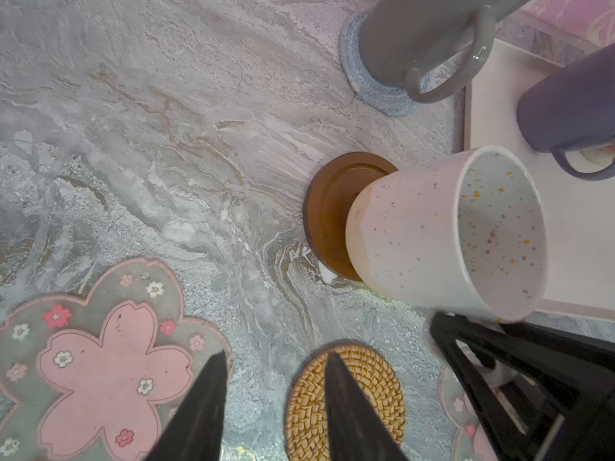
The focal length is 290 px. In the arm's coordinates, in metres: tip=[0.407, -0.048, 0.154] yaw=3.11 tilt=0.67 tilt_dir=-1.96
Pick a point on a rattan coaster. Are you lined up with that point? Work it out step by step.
Rattan coaster: at (306, 425)
Going straight down, the gripper lands at: (225, 300)
Gap right in the image ≈ 0.065 m
Gap up in the image ≈ -0.092 m
Image right, in the arm's axes = (cos(yaw), sin(yaw)) = (cos(3.11), sin(3.11)) = (-1.000, 0.032)
Image up, in the arm's axes = (-sin(yaw), cos(yaw)) = (-0.032, -1.000)
Move = gap right × image right + gap up × image up = 0.065 × (-1.000, 0.032) + (-0.092) × (-0.032, -1.000) = (-0.062, 0.094) m
Goal = tip + move = (0.407, -0.048) + (-0.062, 0.094) = (0.345, 0.046) m
Length of the move = √((-0.062)² + 0.094²) = 0.113 m
Lined up (within 0.02 m)? 0.113 ≥ 0.02, so no
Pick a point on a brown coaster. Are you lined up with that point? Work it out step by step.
Brown coaster: at (355, 169)
Going straight down, the gripper lands at: (225, 300)
Gap right in the image ≈ 0.112 m
Gap up in the image ≈ 0.103 m
Image right, in the arm's axes = (cos(yaw), sin(yaw)) = (cos(3.11), sin(3.11)) = (-1.000, 0.032)
Image up, in the arm's axes = (-sin(yaw), cos(yaw)) = (-0.032, -1.000)
Move = gap right × image right + gap up × image up = 0.112 × (-1.000, 0.032) + 0.103 × (-0.032, -1.000) = (-0.115, -0.099) m
Goal = tip + move = (0.407, -0.048) + (-0.115, -0.099) = (0.292, -0.147) m
Length of the move = √((-0.115)² + (-0.099)²) = 0.152 m
Lined up (within 0.02 m)? 0.152 ≥ 0.02, so no
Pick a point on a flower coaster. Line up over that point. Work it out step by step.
Flower coaster: at (99, 361)
Going straight down, the gripper lands at: (225, 300)
Gap right in the image ≈ -0.086 m
Gap up in the image ≈ -0.035 m
Image right, in the arm's axes = (cos(yaw), sin(yaw)) = (cos(3.11), sin(3.11)) = (-1.000, 0.032)
Image up, in the arm's axes = (-sin(yaw), cos(yaw)) = (-0.032, -1.000)
Move = gap right × image right + gap up × image up = -0.086 × (-1.000, 0.032) + (-0.035) × (-0.032, -1.000) = (0.087, 0.032) m
Goal = tip + move = (0.407, -0.048) + (0.087, 0.032) = (0.494, -0.016) m
Length of the move = √(0.087² + 0.032²) = 0.093 m
Lined up to begin with (within 0.02 m)? 0.093 ≥ 0.02, so no
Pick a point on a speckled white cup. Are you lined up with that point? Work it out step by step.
Speckled white cup: at (447, 230)
Going straight down, the gripper lands at: (225, 300)
Gap right in the image ≈ 0.094 m
Gap up in the image ≈ 0.044 m
Image right, in the arm's axes = (cos(yaw), sin(yaw)) = (cos(3.11), sin(3.11)) = (-1.000, 0.032)
Image up, in the arm's axes = (-sin(yaw), cos(yaw)) = (-0.032, -1.000)
Move = gap right × image right + gap up × image up = 0.094 × (-1.000, 0.032) + 0.044 × (-0.032, -1.000) = (-0.095, -0.041) m
Goal = tip + move = (0.407, -0.048) + (-0.095, -0.041) = (0.312, -0.089) m
Length of the move = √((-0.095)² + (-0.041)²) = 0.103 m
Lined up (within 0.02 m)? 0.103 ≥ 0.02, so no
